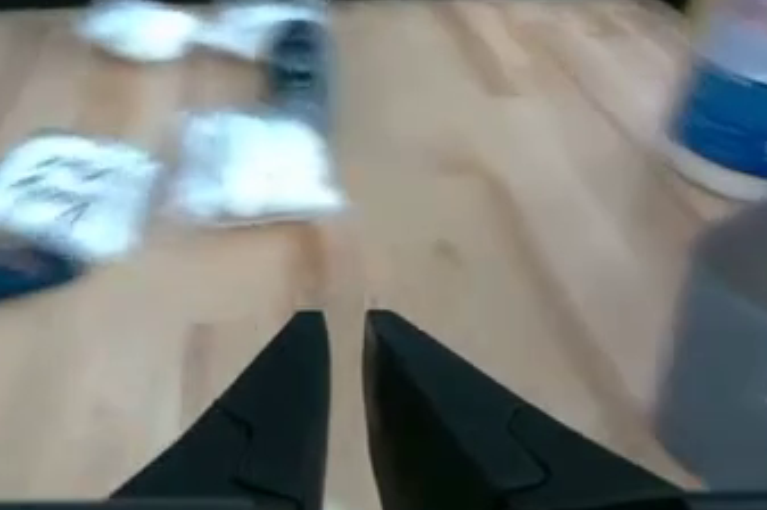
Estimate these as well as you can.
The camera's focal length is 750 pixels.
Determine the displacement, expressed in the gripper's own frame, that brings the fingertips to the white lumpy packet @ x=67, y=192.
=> 12.2 cm to the left, then 6.1 cm down, then 26.2 cm forward
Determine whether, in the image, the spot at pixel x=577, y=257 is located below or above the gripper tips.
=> Above
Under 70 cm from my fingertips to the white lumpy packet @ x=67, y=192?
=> Yes
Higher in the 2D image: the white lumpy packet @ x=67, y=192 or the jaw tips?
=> The white lumpy packet @ x=67, y=192
